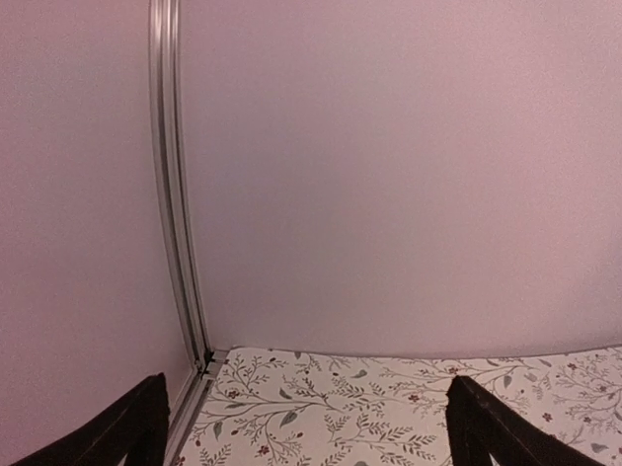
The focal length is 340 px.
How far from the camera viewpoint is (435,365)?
0.495m

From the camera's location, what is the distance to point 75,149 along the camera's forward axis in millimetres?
260

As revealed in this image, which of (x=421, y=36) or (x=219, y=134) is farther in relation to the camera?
(x=219, y=134)

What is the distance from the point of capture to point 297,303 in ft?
1.653

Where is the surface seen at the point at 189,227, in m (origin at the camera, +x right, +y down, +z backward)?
(-0.176, -0.008, -0.467)

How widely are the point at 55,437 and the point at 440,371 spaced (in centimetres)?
52.0

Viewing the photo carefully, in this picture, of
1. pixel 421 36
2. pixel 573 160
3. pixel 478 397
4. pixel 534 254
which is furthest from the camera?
pixel 534 254

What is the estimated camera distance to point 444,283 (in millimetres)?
468

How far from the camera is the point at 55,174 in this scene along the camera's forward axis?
23.7cm

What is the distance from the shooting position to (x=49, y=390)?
218 millimetres

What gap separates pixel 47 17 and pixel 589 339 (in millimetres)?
913

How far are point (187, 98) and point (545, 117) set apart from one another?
488mm

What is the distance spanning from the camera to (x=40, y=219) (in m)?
0.223

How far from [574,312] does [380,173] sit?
440mm

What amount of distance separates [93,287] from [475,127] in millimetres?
486

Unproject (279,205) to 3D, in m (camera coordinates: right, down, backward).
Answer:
(-0.042, -0.036, -0.449)

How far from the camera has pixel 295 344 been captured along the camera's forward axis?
21.01 inches

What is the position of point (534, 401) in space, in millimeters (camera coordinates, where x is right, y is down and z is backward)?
(341, 257, -392)

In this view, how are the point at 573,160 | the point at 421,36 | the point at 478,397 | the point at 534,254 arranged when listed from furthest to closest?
1. the point at 534,254
2. the point at 573,160
3. the point at 421,36
4. the point at 478,397

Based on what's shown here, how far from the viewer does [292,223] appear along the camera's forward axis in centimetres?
45.6

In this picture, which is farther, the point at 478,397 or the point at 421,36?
the point at 421,36

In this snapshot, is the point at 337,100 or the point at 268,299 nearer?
the point at 337,100

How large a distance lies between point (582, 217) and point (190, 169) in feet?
1.939
